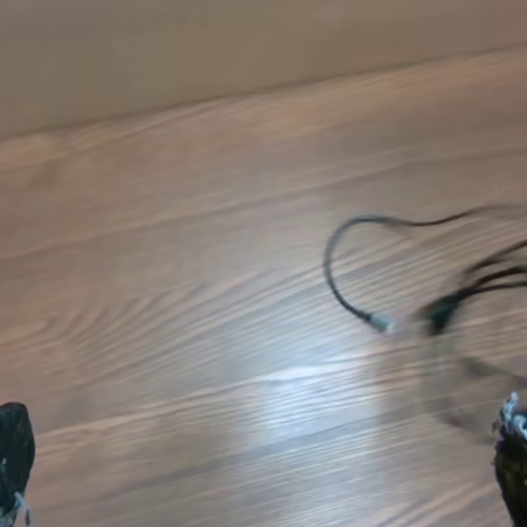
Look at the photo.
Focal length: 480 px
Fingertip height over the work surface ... 44.2 centimetres
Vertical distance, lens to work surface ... 54.3 centimetres
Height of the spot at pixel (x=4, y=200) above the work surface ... 0.0 centimetres
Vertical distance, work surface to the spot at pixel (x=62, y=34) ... 14.1 centimetres
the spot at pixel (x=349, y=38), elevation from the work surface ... 6.5 centimetres
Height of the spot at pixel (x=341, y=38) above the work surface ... 6.7 centimetres
